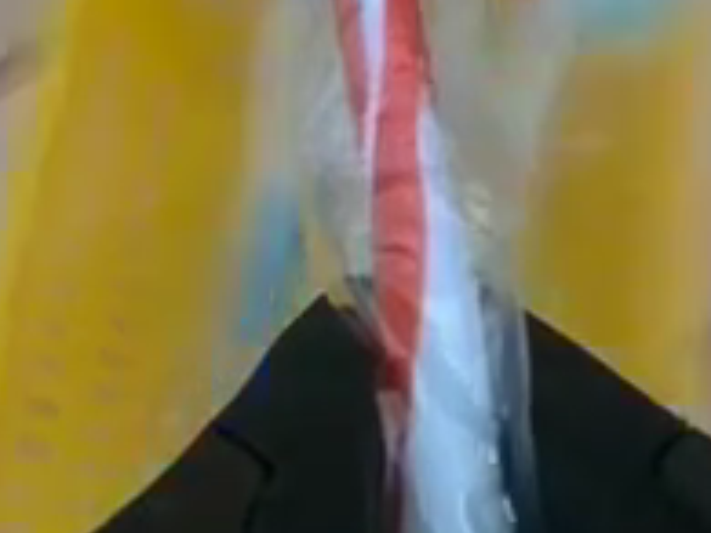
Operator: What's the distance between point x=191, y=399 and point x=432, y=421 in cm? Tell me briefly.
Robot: That's roughly 14.4 centimeters.
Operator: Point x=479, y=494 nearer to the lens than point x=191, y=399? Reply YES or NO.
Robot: YES
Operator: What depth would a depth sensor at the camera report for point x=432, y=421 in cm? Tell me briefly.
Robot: Estimated at 8.4 centimeters.
